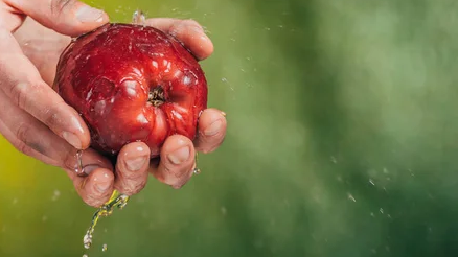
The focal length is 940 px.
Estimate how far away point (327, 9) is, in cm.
70.7
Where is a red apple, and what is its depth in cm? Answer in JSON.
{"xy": [132, 86], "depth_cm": 47.4}
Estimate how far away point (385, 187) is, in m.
0.67
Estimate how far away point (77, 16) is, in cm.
50.7
